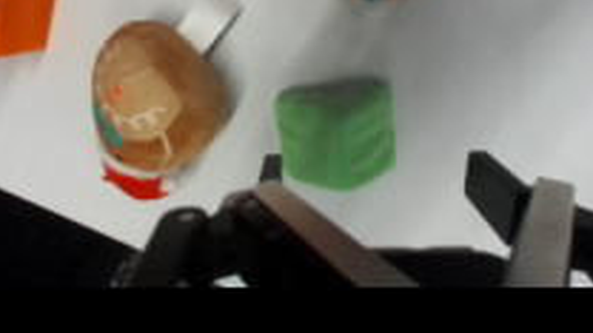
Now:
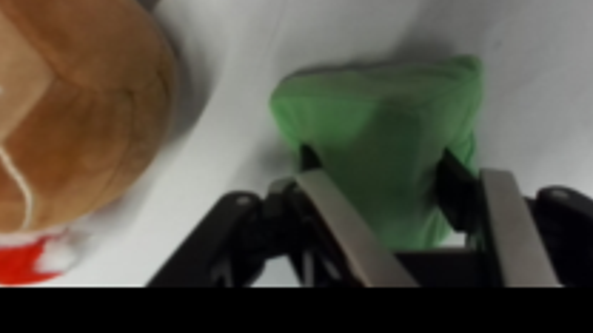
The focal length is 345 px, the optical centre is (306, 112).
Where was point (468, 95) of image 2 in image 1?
[376, 106]
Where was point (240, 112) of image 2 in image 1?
[256, 113]
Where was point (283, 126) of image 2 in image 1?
[279, 122]
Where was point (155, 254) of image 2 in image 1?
[207, 193]
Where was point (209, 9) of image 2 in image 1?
[239, 58]
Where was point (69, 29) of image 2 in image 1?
[186, 83]
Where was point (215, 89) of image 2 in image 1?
[242, 100]
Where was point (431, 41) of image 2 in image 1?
[362, 74]
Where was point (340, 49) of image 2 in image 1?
[311, 79]
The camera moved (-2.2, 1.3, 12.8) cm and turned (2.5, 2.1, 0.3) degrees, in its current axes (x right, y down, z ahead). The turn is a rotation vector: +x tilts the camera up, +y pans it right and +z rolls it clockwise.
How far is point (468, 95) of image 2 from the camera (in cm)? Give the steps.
Match in image 1: (376, 106)
Lens distortion: small
With the camera's turn undone = (376, 106) rotated by (-2.5, -2.1, -0.3) degrees = (363, 121)
Parallax in x = 363 - 468 = -105 px
Pixels from centre = 363 - 306 = 57 px
Depth = (focal length × move right - pixels from centre × move ahead) / parallax = (345 × (-2.2) - 57 × 12.8) / (-105) = (-759 - 729.6) / (-105) = -1488.6 / (-105) = 14.2 cm
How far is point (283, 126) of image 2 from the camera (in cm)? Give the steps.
Match in image 1: (279, 122)
Lens distortion: small
With the camera's turn undone = (279, 122) rotated by (-2.5, -2.1, -0.3) degrees = (266, 137)
Parallax in x = 266 - 283 = -17 px
Pixels from centre = 266 - 306 = -40 px
Depth = (focal length × move right - pixels from centre × move ahead) / parallax = (345 × (-2.2) - (-40) × 12.8) / (-17) = (-759 - (-512)) / (-17) = -247 / (-17) = 14.5 cm
